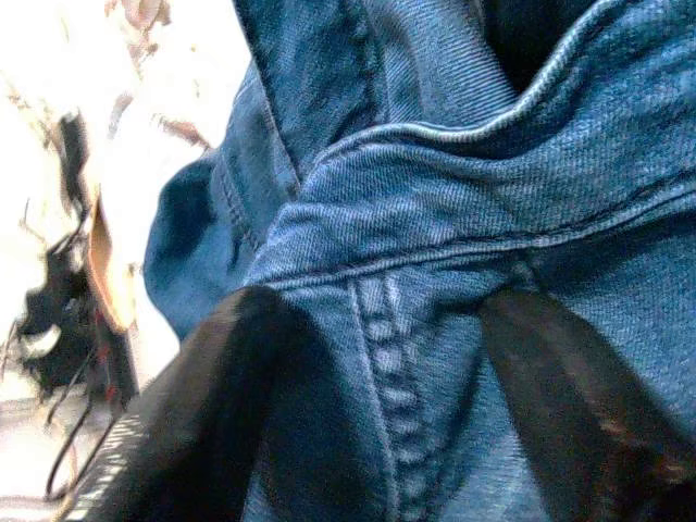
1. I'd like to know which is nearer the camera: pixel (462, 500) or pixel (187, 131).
Pixel (462, 500)
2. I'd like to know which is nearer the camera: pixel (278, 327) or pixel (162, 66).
Pixel (278, 327)
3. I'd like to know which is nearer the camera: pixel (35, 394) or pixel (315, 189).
Pixel (315, 189)
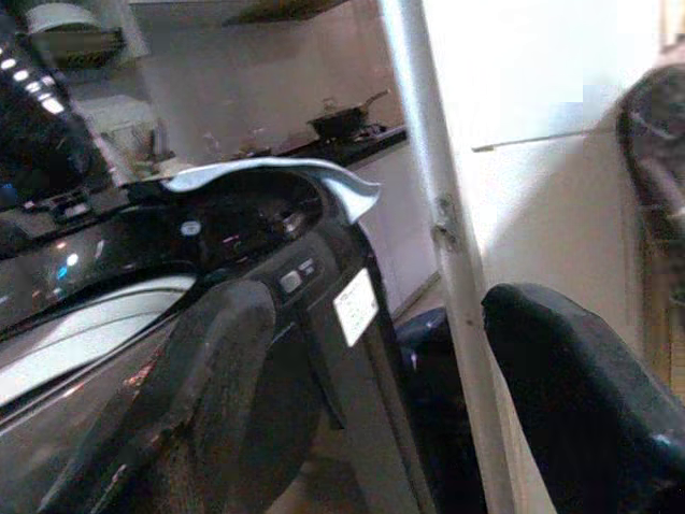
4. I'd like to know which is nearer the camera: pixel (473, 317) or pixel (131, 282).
Pixel (473, 317)
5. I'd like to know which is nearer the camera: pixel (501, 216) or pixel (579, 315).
Pixel (579, 315)
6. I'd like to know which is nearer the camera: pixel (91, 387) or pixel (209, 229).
Pixel (91, 387)
